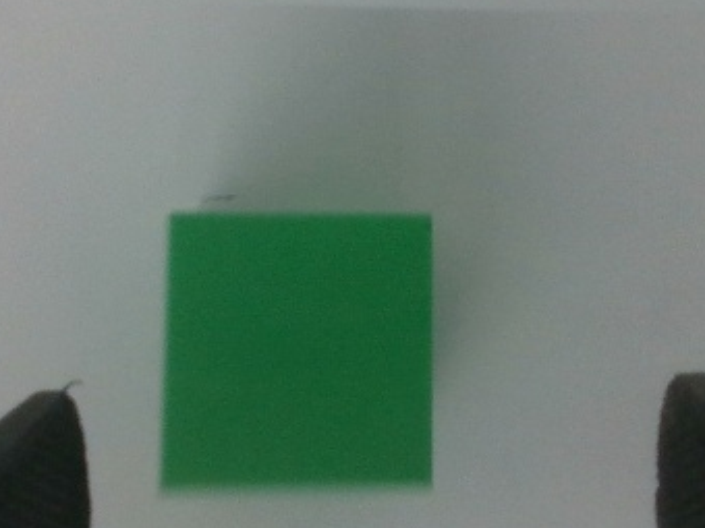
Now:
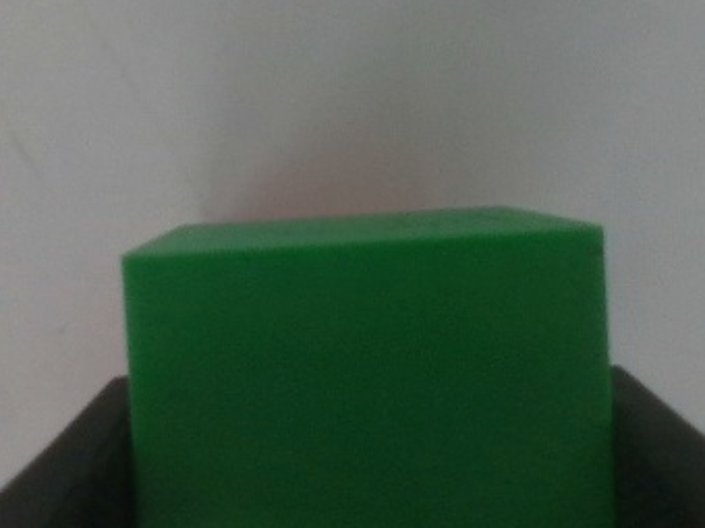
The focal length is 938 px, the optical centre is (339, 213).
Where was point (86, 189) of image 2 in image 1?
out of view
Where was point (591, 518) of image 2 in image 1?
on the gripper
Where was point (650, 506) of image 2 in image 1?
on the gripper
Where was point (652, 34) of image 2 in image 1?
out of view
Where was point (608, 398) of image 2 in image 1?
on the gripper
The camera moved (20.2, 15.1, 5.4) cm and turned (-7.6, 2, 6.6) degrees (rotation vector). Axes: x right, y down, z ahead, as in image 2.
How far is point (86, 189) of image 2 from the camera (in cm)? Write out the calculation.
In image 1: out of view, so can't triangulate
Depth ≈ 19.1 cm
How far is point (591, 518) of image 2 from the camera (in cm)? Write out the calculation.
In image 1: it moves with the camera, so can't triangulate
Depth ≈ 10.6 cm
